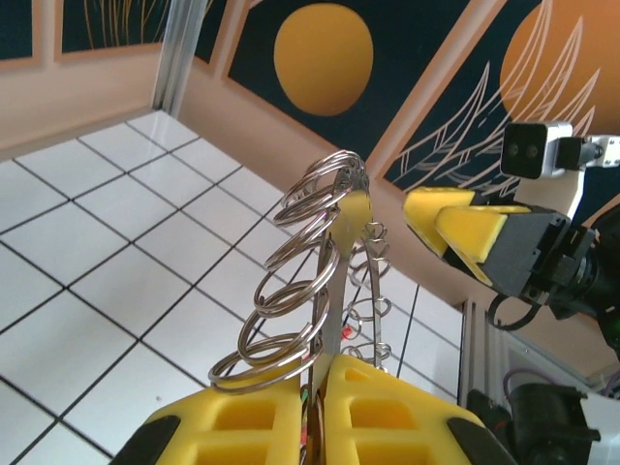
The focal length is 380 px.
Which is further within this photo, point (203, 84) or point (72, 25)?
point (203, 84)

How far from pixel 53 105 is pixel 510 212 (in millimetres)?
622

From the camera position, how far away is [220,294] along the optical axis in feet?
1.651

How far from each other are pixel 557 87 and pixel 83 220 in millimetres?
676

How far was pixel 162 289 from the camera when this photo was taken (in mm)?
471

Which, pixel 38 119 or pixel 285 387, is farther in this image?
pixel 38 119

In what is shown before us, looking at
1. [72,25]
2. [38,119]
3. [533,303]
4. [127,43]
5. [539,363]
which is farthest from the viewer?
[539,363]

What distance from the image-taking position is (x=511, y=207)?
26.4cm

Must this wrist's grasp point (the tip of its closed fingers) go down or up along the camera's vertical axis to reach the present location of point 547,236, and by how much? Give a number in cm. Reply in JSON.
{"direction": "up", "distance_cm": 3.3}

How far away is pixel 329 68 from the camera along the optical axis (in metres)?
0.651

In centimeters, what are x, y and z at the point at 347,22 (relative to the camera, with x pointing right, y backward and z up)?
(6.2, -60.8, 33.8)

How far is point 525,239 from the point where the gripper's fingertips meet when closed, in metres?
0.203

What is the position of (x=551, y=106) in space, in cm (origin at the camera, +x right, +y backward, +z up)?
(35.8, -55.7, 18.9)

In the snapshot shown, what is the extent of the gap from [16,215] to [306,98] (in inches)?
18.66

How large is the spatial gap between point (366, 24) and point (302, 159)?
25.7 centimetres

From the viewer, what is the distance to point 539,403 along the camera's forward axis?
428 mm

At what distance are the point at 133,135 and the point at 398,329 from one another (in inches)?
21.62

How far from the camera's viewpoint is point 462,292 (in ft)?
2.478

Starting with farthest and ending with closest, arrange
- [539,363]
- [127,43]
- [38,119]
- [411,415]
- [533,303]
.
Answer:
[539,363] > [127,43] > [38,119] > [533,303] > [411,415]

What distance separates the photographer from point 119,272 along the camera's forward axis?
0.460 m

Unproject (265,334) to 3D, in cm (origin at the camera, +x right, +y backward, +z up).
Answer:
(-5.4, -49.1, -12.8)

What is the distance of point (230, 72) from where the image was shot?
2.353 feet

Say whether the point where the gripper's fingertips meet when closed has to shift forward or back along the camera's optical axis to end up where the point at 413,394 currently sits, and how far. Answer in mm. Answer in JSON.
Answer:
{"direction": "back", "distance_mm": 23}

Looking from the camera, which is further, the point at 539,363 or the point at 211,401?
the point at 539,363

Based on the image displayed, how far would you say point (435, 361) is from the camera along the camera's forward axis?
0.593m

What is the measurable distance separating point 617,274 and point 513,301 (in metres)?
0.473

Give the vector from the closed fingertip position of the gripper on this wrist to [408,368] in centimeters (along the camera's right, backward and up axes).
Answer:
(14.5, -46.5, -16.2)
